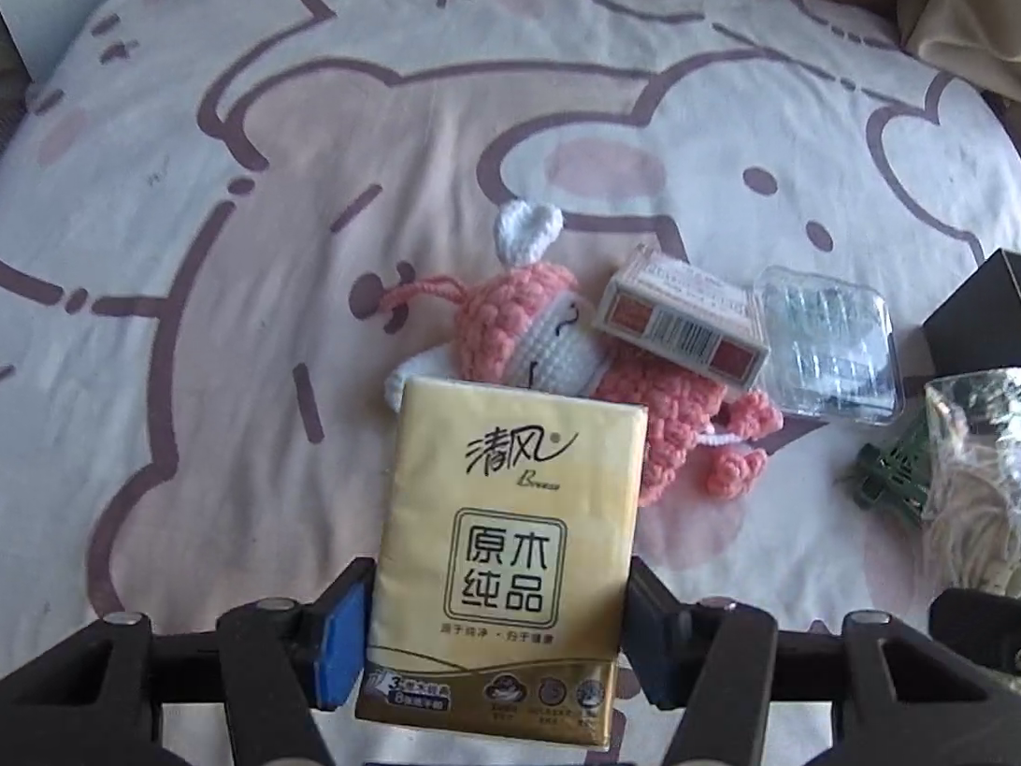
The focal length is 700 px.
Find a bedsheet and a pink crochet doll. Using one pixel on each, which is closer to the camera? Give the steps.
Bedsheet: pixel (149, 414), depth ≈ 26.6 cm
Pink crochet doll: pixel (523, 325), depth ≈ 23.9 cm
Compare the depths: 23.9 < 26.6
Closer to the camera: pink crochet doll
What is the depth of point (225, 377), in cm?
27.5
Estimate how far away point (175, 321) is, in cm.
28.5
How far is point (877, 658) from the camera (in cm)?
8.0
